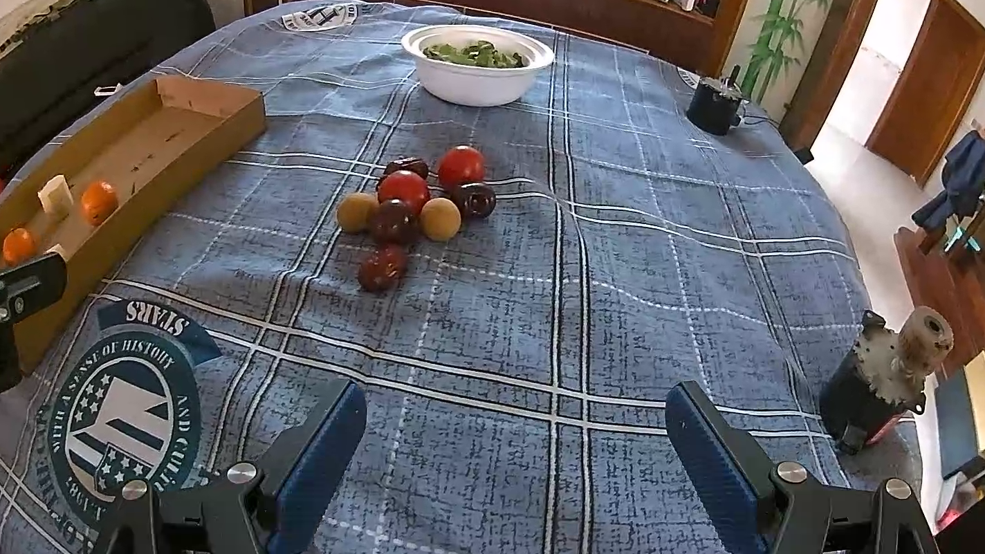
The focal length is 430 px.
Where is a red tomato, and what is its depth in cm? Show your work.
Position in the image: (461, 165)
Opposite edges: (437, 173), (483, 159)
Size in the image = sqrt((483 - 437)**2 + (173 - 159)**2) = 48 px
Real size ~ 3.3 cm
Distance = focal length * real size / size in the image = 430 * 3.3 / 48 = 29.6 cm
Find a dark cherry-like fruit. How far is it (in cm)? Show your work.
Position in the image: (476, 200)
Opposite edges: (453, 200), (496, 200)
Size in the image = 496 - 453 = 43 px
Real size ~ 2.7 cm
Distance = focal length * real size / size in the image = 430 * 2.7 / 43 = 27.0 cm
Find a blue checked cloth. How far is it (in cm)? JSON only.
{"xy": [515, 530], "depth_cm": 15.3}
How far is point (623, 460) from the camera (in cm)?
18.1
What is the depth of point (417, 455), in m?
0.169
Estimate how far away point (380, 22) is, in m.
0.545
